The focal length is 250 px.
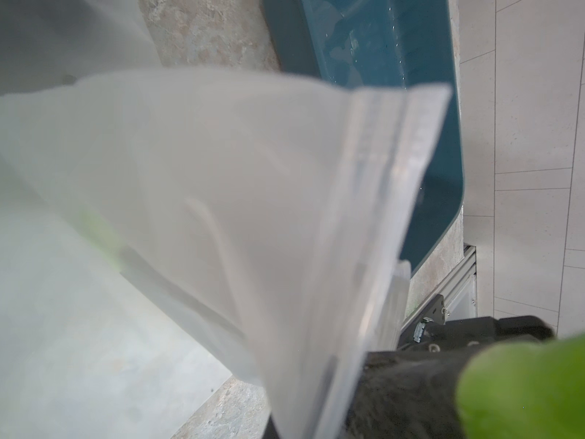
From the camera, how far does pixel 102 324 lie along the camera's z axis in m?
0.175

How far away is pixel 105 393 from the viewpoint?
17.8 cm

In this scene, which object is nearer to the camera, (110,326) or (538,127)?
(110,326)

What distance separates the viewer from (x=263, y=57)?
23.7cm

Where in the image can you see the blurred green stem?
(570, 380)

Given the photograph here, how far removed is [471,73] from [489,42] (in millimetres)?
52

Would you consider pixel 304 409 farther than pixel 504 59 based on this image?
No

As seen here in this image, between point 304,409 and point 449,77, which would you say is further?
point 449,77

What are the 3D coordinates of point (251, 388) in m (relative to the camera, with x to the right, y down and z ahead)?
(-0.043, 0.166, 0.252)

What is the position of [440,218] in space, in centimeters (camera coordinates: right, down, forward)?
(22.5, -0.1, 36.3)

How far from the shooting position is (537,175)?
0.493 m

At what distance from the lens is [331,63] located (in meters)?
0.290

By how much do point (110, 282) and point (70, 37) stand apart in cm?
14.7

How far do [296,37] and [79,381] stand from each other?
29.2 centimetres

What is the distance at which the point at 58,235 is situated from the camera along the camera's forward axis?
161 mm

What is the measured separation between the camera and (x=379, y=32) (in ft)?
1.107

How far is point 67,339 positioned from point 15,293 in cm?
3.9

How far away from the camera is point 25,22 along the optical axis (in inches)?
5.93
